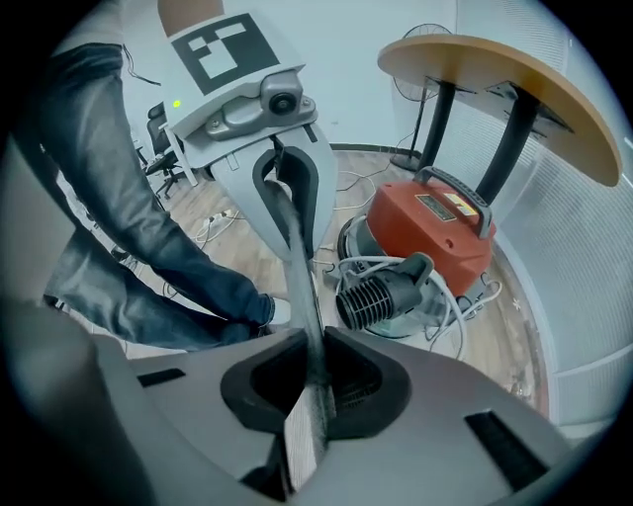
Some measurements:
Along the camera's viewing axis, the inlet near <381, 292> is 163 millimetres out.
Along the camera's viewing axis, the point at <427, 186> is 216 millimetres out.
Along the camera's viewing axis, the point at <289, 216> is 132 millimetres out.
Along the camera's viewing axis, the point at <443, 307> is 181 millimetres out.
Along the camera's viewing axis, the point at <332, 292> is 594 millimetres out.
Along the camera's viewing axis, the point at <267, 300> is 475 millimetres out.
